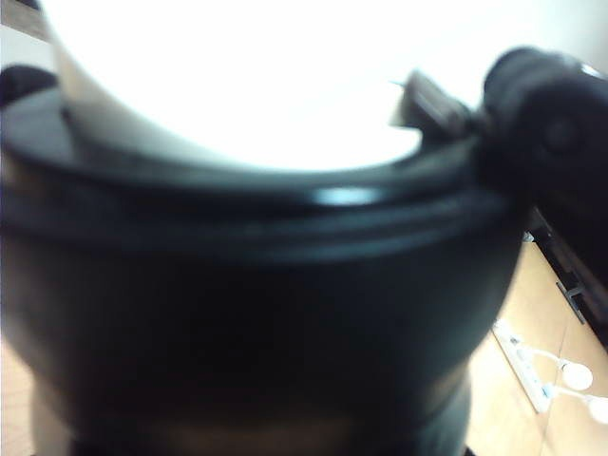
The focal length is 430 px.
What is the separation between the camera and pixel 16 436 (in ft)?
0.895

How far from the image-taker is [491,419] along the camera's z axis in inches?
39.57

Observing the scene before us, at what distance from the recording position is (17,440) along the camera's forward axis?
0.893 feet

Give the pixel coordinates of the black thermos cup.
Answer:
(256, 313)

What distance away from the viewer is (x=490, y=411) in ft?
3.372

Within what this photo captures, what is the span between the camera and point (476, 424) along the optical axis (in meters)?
0.912

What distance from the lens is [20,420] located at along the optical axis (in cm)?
28.0

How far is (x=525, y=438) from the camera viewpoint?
1.133 metres
